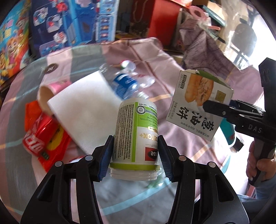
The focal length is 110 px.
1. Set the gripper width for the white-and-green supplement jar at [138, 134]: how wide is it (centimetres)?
The true width of the white-and-green supplement jar at [138, 134] is 4.4 centimetres.
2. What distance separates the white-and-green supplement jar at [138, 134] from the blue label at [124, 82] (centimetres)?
Between the white-and-green supplement jar at [138, 134] and the blue label at [124, 82], the distance is 17.1 centimetres.
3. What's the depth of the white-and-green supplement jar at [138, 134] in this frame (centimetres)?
The distance between the lens and the white-and-green supplement jar at [138, 134] is 9.8 centimetres.
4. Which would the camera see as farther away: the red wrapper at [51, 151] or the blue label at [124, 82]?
Between the blue label at [124, 82] and the red wrapper at [51, 151], the one that lies farther from the camera is the blue label.
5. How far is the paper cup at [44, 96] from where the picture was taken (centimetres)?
Measured from the camera, the paper cup at [44, 96] is 17.9 centimetres away.
